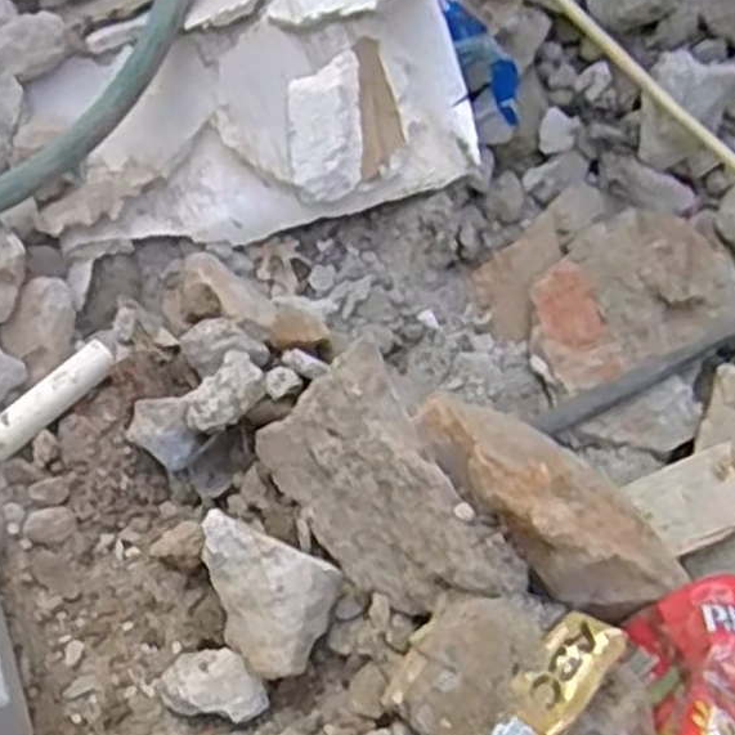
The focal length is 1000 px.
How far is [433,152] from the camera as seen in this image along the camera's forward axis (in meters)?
0.620

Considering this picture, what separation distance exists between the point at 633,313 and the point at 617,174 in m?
0.093

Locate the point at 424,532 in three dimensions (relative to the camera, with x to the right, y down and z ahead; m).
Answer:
(0.027, 0.082, 0.489)

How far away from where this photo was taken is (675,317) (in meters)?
0.618

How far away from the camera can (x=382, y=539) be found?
1.695ft

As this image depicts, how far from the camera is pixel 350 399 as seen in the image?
0.512 meters

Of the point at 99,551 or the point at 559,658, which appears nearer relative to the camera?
the point at 559,658

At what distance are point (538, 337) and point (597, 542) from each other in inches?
7.81

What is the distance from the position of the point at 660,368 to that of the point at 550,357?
0.061 metres

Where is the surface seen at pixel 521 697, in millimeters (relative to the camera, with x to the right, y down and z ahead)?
(66, 142, 423)

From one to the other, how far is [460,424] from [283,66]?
24.9 cm

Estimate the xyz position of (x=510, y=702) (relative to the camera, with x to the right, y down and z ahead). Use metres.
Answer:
(0.061, 0.145, 0.424)

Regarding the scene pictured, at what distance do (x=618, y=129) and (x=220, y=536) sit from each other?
13.70 inches

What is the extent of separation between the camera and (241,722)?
51.3 centimetres

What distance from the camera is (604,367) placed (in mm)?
606

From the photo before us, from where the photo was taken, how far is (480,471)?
460 millimetres

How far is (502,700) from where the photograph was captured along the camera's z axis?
42.7cm

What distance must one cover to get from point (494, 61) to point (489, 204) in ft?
0.276

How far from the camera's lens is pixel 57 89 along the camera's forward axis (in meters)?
0.658
